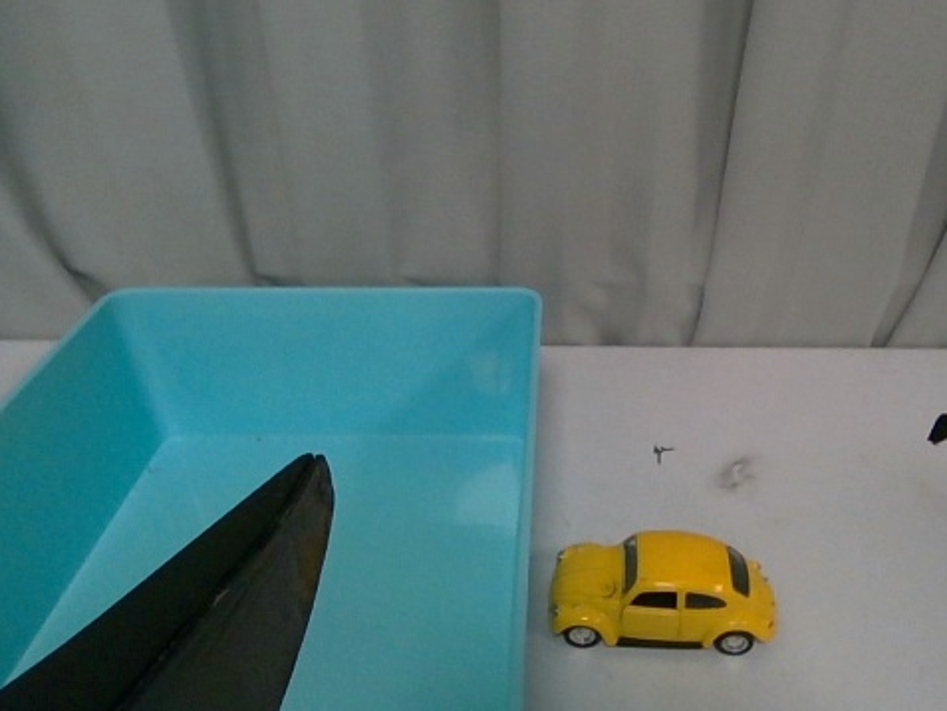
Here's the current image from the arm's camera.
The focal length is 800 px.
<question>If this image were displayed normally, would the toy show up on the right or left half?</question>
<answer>Right.</answer>
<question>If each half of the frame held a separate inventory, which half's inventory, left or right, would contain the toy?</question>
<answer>Right.</answer>
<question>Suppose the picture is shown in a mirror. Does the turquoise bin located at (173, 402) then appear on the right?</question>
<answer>Yes.</answer>
